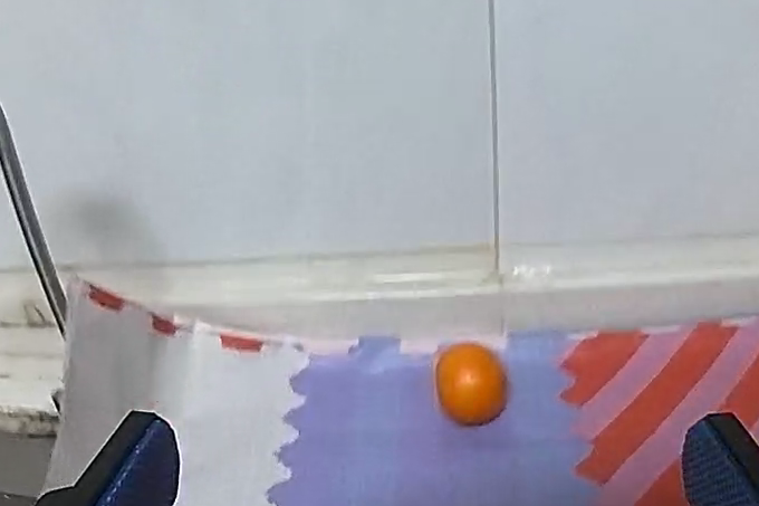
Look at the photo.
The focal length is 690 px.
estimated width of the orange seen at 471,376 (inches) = 1.4
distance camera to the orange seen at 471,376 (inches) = 13.2
